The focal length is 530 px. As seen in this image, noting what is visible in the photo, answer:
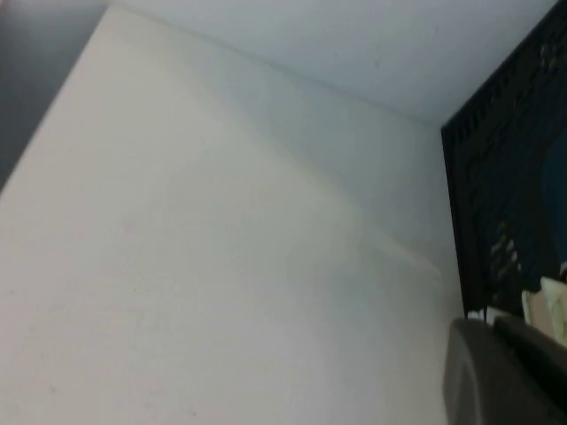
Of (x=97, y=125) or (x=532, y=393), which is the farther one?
(x=97, y=125)

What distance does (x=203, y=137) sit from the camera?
478 millimetres

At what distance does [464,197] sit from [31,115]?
0.514 m

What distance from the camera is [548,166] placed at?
1.433 ft

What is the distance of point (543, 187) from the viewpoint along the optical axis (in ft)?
1.430

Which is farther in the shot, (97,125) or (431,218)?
(431,218)

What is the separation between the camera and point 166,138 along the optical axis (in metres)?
0.461

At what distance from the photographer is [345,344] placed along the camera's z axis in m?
0.411

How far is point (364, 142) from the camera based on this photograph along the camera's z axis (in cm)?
56.4

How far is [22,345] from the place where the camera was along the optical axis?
32.0 centimetres

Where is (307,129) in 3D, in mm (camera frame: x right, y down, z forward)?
(28, -91, 540)

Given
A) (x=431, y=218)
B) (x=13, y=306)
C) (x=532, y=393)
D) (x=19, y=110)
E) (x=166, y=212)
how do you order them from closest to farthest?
1. (x=532, y=393)
2. (x=13, y=306)
3. (x=166, y=212)
4. (x=431, y=218)
5. (x=19, y=110)

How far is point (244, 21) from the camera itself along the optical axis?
0.535 m

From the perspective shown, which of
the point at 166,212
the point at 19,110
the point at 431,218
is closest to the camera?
the point at 166,212

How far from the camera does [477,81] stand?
0.566 m

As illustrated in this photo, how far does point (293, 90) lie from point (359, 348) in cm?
28.6

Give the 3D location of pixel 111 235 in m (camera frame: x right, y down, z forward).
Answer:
(-0.121, 0.012, 0.385)

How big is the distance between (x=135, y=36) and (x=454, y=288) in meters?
0.384

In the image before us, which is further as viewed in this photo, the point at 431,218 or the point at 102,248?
the point at 431,218

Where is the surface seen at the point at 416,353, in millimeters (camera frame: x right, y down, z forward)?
(110, 108, 434)

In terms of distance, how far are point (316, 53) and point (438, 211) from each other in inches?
8.10

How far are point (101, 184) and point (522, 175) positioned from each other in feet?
1.144

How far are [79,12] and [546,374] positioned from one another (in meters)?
0.566
